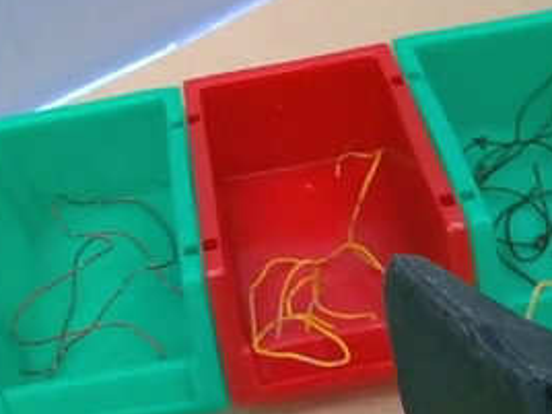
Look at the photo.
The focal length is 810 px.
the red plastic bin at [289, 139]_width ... 12.0cm
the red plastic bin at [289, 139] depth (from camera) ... 48.7cm
